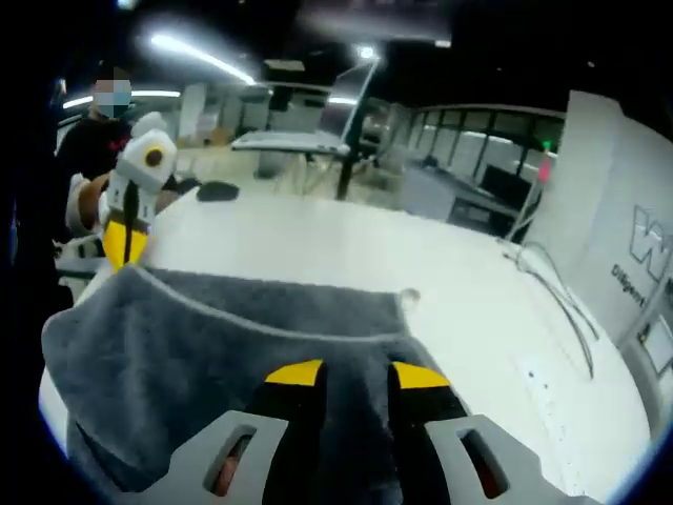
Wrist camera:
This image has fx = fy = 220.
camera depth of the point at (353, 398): 14.8 cm
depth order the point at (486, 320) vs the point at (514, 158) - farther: the point at (514, 158)
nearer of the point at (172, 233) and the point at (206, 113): the point at (172, 233)
